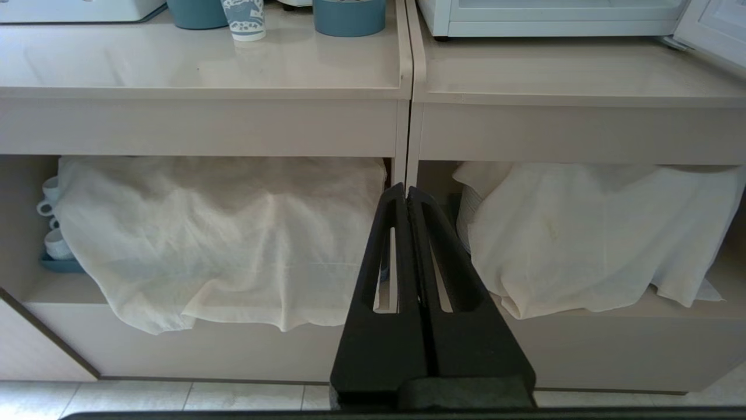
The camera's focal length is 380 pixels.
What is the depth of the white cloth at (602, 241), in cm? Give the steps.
True size: about 46.8 cm
Endpoints: (468, 239), (720, 244)
Apparent size = sqrt((720 - 468)^2 + (244 - 239)^2) = 252 px
Distance = focal length * true size / apparent size = 380 * 46.8 / 252 = 70.6 cm
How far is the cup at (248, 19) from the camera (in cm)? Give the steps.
True size: about 5.3 cm
Endpoints: (227, 21), (263, 18)
Apparent size = sqrt((263 - 227)^2 + (21 - 18)^2) = 36 px
Distance = focal length * true size / apparent size = 380 * 5.3 / 36 = 55.9 cm
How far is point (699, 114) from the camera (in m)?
0.465
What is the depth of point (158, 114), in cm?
48.4
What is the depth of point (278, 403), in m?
1.018
